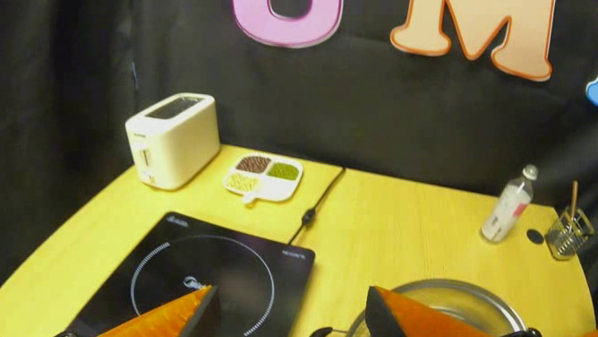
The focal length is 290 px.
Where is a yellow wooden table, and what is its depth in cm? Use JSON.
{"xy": [400, 218], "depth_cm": 53.9}
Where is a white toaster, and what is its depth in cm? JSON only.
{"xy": [172, 140], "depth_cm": 52.4}
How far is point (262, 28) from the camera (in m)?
0.52
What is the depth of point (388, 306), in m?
0.12
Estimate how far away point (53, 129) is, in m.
0.54
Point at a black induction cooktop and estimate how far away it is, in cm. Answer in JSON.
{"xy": [245, 294], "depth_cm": 33.5}
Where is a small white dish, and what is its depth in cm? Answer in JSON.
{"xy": [263, 177], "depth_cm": 63.4}
